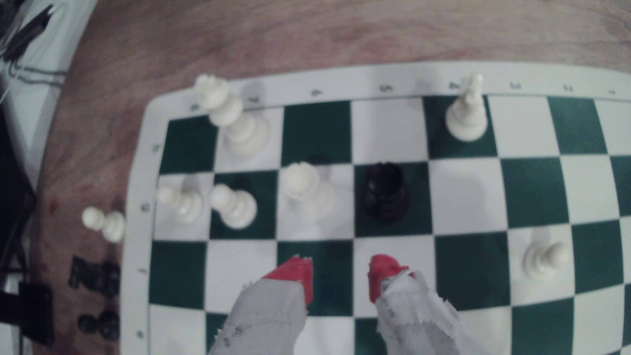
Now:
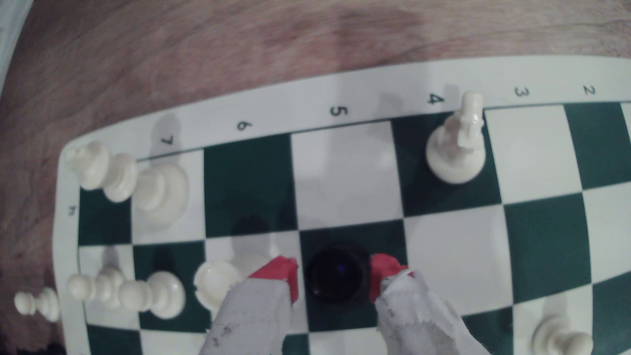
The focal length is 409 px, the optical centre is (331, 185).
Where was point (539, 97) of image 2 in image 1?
[528, 90]
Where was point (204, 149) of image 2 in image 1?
[285, 107]
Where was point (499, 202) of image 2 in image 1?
[496, 156]
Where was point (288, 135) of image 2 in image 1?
[349, 102]
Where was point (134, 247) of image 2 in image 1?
[215, 174]
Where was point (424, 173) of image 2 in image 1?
[443, 133]
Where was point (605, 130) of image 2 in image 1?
[579, 116]
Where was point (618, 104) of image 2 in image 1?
[592, 99]
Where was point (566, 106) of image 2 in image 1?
[549, 97]
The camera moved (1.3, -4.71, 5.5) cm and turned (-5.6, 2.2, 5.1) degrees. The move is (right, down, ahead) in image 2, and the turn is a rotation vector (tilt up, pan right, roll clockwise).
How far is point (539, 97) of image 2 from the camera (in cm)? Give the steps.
In image 1: (528, 90)
Lens distortion: too large to triangulate
Depth by eye ≈ 14.4 cm
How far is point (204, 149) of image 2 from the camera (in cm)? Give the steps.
In image 1: (285, 107)
Lens distortion: too large to triangulate
Depth by eye ≈ 15.9 cm
